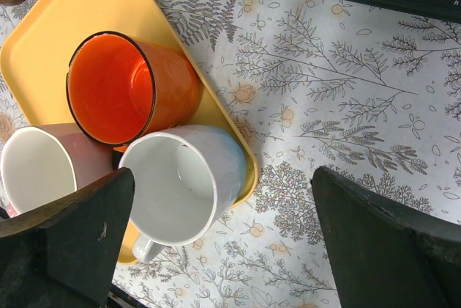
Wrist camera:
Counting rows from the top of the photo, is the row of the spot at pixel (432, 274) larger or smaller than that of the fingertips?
The row number is larger for the spot at pixel (432, 274).

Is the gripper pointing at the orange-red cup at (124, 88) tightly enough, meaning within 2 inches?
No.

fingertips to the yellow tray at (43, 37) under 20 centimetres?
No.

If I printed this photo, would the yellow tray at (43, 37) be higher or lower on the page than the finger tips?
In the photo, the yellow tray at (43, 37) appears higher than the finger tips.

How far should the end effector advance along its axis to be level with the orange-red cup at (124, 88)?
The approach-axis offset between the TCP and the orange-red cup at (124, 88) is 15.9 centimetres.

